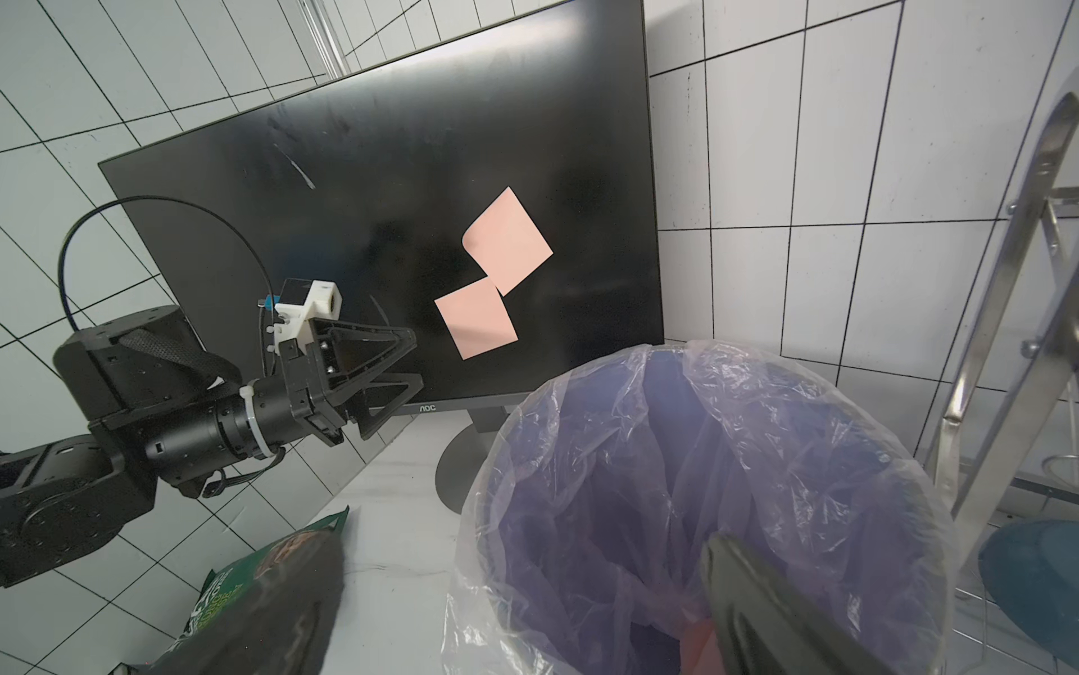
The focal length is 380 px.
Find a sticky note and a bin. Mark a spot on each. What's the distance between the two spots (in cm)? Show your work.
Sticky note: pixel (503, 242), depth ≈ 40.1 cm
Bin: pixel (669, 446), depth ≈ 35.6 cm
Difference in the image plane ≈ 24.7 cm
Depth difference = 40.1 − 35.6 = 4.5 cm
Straight-line distance = √(difference in the image plane² + depth difference²) = √(24.7² + 4.5²) = 25.1 cm
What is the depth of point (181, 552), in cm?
59.2
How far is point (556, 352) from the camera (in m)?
0.452
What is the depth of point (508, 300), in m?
0.430
